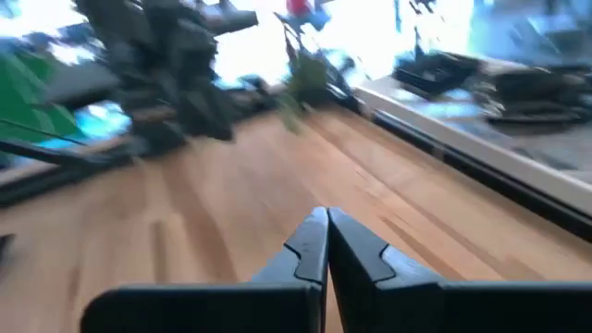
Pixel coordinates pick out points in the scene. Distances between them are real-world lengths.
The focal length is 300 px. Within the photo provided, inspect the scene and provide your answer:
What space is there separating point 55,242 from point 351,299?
1.737 ft

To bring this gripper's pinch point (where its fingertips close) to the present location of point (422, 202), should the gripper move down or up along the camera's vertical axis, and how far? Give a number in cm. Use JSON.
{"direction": "down", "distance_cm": 2.7}

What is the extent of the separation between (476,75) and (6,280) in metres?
0.61

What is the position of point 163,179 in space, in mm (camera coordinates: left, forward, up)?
(244, 527, -24)

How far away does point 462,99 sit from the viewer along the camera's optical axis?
0.26m

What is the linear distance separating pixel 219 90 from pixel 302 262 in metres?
0.36

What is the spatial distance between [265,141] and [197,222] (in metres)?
0.21

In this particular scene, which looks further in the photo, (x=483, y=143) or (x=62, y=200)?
(x=62, y=200)

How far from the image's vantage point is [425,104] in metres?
0.26

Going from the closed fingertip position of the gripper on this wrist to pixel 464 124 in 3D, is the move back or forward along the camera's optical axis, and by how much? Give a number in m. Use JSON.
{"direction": "forward", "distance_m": 0.113}

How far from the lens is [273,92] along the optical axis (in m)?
0.72

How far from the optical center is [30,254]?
1.389ft

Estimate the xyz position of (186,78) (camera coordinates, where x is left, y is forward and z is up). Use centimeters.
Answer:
(14.4, 37.3, 11.1)

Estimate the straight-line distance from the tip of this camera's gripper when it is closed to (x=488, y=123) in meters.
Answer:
0.17

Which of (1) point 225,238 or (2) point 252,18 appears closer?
(1) point 225,238

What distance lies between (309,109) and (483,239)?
1.365ft

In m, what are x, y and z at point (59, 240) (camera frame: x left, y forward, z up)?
(0.359, 0.439, -0.110)

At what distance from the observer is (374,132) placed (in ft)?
1.76

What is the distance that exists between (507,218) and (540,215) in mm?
34

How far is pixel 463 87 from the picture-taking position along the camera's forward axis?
0.864ft

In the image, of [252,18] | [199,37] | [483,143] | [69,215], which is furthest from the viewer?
[252,18]

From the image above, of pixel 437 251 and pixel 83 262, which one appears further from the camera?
pixel 83 262

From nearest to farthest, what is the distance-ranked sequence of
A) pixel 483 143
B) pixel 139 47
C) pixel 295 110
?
1. pixel 483 143
2. pixel 139 47
3. pixel 295 110

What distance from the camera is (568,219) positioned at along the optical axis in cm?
30.8

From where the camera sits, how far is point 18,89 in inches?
88.65

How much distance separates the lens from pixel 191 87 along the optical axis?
14.74 inches

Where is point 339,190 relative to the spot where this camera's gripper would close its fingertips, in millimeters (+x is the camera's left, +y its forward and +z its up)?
(-45, 318, -15)
